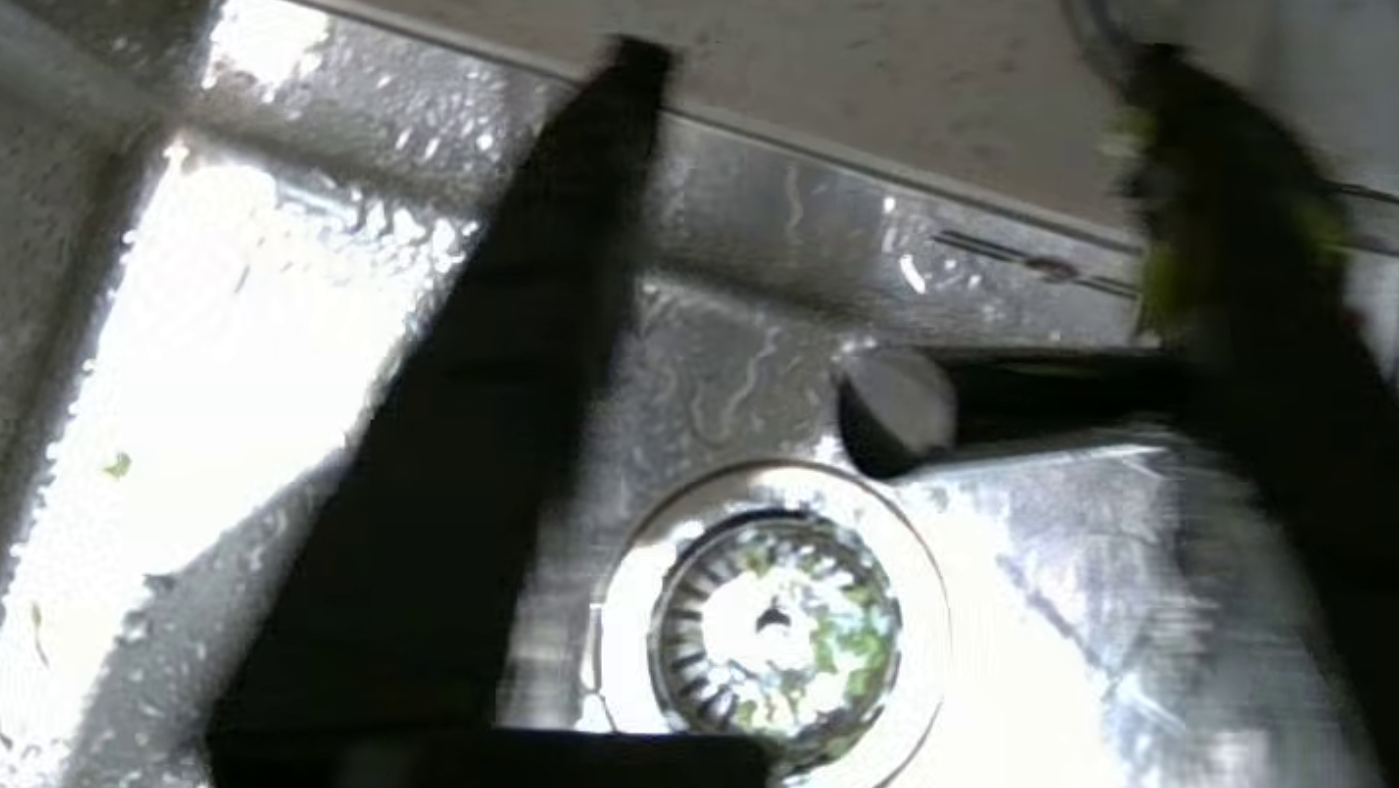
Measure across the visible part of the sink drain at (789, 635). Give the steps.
Real span ≈ 10.8 cm
Endpoints: (634, 543), (931, 719)
Span in the image = √((931 − 634)² + (719 − 543)²) = 345 px
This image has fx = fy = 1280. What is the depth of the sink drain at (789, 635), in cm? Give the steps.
Distance = focal length × real span / span in the image = 1280 × 10.8 / 345 = 40.1 cm
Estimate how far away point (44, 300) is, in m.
0.352
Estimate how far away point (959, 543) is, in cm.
39.6
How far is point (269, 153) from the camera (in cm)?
37.7
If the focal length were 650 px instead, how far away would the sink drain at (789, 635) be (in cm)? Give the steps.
Distance = focal length × real span / span in the image = 650 × 10.8 / 345 = 20.3 cm
